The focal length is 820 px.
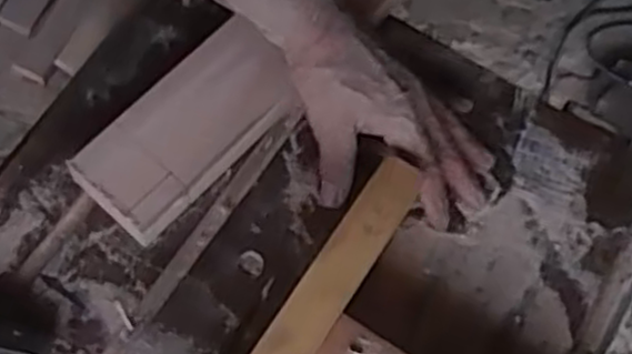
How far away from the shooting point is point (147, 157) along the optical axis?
0.54m

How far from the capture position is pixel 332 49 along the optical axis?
0.52 m

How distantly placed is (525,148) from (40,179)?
0.35m

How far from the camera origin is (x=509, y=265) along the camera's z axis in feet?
1.89

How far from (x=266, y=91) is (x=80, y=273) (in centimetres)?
17.6

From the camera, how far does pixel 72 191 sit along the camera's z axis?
0.56 meters

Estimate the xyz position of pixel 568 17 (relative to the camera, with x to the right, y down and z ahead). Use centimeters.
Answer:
(47.7, -30.4, 161.9)

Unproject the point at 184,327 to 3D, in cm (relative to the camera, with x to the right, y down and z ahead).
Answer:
(-8.6, 10.0, 53.4)

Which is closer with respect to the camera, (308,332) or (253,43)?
(308,332)

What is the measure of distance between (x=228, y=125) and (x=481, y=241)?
0.19 meters

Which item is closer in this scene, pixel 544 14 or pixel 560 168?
pixel 560 168

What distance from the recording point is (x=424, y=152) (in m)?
0.54

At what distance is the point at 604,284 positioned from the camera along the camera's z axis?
23.10 inches

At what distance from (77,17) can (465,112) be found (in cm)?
106.7

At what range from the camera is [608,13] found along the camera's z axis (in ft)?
5.35

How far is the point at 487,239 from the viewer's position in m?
0.58

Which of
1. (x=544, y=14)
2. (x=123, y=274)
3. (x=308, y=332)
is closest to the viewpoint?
(x=308, y=332)

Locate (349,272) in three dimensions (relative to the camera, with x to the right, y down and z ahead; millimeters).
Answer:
(20, 58, 499)

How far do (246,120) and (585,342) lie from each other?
0.910ft

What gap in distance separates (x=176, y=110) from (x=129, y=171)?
54 millimetres

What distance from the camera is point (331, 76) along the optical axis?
0.52 meters

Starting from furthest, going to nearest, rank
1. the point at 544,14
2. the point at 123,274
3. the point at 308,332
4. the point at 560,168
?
the point at 544,14 > the point at 560,168 > the point at 123,274 > the point at 308,332
